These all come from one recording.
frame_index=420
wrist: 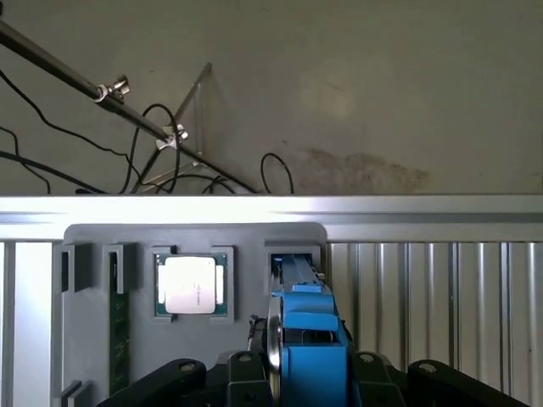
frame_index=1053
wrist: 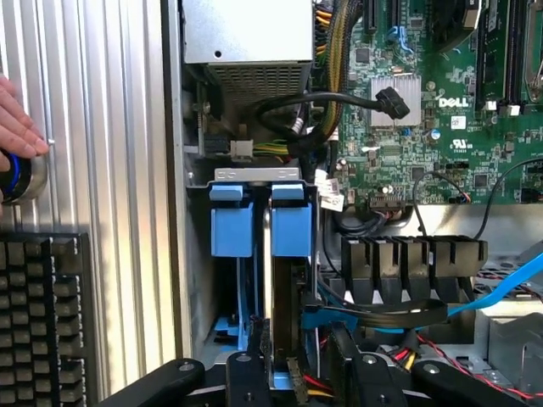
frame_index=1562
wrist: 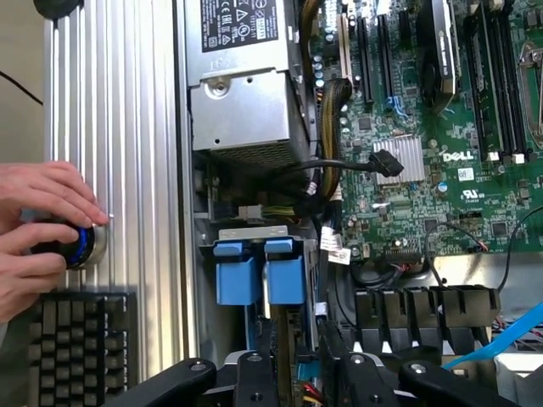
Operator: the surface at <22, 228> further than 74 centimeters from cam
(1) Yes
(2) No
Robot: 2
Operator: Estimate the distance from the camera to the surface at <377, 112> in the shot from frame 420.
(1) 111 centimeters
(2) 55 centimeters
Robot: 1
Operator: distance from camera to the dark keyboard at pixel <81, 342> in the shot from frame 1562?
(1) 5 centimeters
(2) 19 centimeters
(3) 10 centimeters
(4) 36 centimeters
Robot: 4
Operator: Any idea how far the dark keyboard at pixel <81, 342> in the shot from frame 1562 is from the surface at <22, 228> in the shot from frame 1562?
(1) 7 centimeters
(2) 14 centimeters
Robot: 2
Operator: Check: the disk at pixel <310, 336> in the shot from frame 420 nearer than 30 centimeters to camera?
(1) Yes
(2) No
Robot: 1
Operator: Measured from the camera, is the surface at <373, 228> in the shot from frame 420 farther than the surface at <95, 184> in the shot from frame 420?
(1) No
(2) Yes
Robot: 1
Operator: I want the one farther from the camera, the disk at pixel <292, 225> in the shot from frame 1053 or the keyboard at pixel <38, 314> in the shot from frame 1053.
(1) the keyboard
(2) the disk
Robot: 1
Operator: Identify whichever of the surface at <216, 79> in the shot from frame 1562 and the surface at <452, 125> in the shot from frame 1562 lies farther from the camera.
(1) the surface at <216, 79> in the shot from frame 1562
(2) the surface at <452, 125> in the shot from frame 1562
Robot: 2
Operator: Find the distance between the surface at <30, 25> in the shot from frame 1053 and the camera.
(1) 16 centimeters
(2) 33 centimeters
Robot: 2
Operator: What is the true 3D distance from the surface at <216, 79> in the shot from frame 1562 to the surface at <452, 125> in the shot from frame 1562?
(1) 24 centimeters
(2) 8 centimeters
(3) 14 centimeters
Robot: 1
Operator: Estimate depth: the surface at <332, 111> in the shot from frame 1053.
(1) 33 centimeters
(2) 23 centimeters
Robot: 2
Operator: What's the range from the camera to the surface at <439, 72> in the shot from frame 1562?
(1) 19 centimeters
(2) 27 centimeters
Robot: 2
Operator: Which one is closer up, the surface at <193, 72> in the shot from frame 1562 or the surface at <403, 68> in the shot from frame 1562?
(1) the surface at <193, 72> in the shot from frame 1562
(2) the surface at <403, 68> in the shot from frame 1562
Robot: 1
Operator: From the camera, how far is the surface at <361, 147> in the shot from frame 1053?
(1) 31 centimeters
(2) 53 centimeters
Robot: 1
